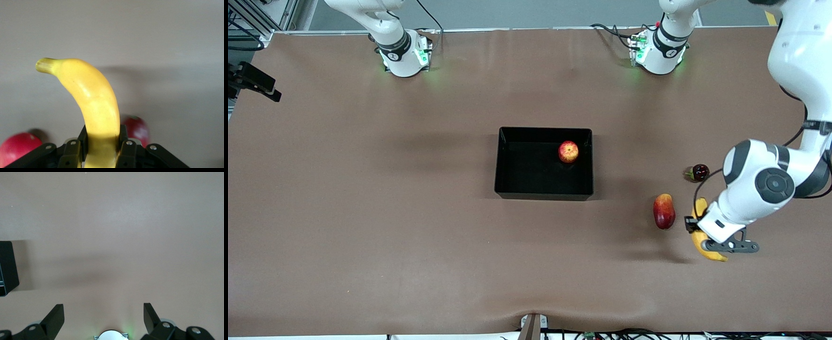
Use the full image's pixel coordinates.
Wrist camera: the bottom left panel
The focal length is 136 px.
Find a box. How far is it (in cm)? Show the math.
Pixel: (7, 266)
Opposite edges: (9, 241), (9, 292)
Size in pixels = 292 − 241 = 51 px
Actual size ≈ 22.9 cm
Distance from the camera = focal length × actual size / size in pixels = 136 × 22.9 / 51 = 61.1 cm
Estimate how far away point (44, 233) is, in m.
0.63
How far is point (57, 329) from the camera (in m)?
0.13
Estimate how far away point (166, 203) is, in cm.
61.9
